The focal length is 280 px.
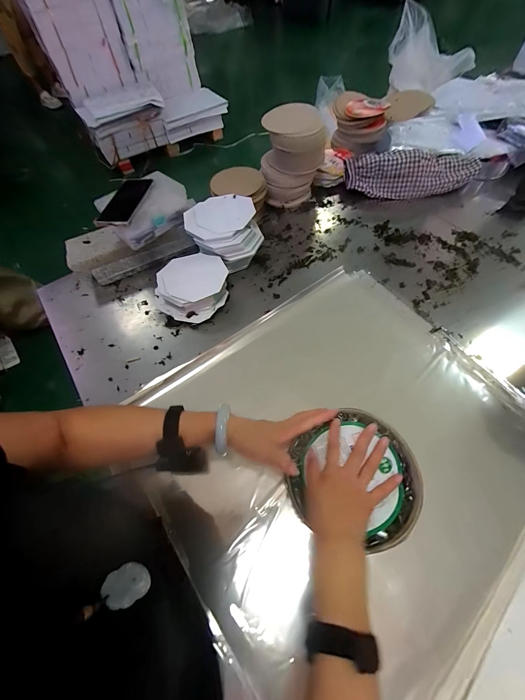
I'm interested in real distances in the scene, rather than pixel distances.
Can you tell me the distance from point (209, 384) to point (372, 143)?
930mm

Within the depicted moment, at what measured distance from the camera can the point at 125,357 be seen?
0.606m

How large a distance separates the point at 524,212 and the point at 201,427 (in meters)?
1.001

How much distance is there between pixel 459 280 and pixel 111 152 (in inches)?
103.60

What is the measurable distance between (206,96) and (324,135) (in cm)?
184.7

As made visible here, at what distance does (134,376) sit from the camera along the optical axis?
582mm

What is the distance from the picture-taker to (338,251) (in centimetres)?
72.9

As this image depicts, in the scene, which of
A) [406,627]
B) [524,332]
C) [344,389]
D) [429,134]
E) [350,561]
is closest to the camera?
[350,561]

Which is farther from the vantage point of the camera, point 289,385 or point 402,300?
point 402,300

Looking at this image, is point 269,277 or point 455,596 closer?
point 455,596

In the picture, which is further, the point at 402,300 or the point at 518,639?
the point at 402,300

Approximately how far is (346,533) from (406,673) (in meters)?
0.174

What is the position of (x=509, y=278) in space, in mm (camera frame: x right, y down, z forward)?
(574, -166, 651)

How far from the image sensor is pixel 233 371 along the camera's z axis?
21.18 inches

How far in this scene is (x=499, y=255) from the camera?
0.697 m

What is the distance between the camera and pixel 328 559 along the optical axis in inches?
12.79

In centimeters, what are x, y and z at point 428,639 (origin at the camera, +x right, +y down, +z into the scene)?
(20.5, 35.7, 34.5)

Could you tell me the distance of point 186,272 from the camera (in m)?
0.662

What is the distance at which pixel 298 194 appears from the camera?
822mm

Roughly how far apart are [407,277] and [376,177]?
35.8 cm

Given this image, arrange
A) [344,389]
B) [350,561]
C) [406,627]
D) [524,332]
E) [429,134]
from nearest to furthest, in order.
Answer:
[350,561]
[406,627]
[344,389]
[524,332]
[429,134]

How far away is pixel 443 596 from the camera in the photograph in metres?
0.364

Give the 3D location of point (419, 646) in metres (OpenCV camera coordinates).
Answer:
(0.193, 0.363, 0.343)
